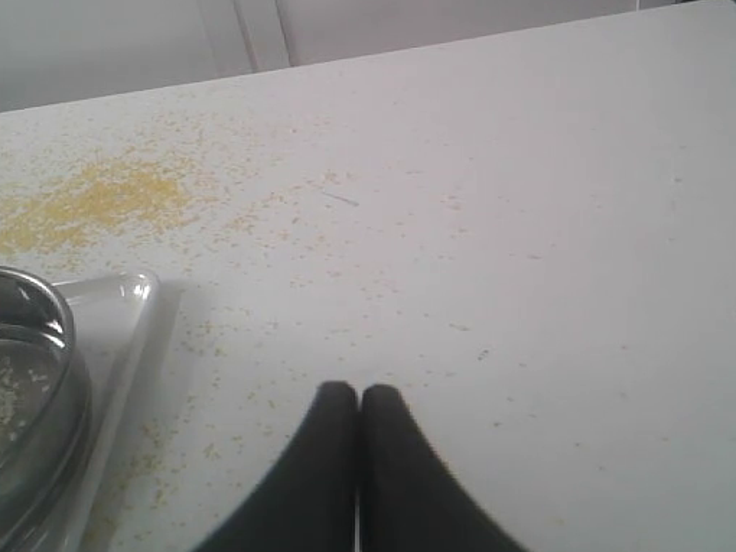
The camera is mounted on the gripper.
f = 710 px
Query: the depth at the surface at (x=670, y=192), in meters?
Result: 0.436 meters
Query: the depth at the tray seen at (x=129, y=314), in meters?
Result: 0.430 meters
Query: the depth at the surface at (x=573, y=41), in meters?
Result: 0.640 meters
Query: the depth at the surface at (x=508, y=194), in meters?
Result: 0.467 meters
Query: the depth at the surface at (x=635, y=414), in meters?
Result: 0.321 meters
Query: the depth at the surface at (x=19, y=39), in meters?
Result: 1.121 meters
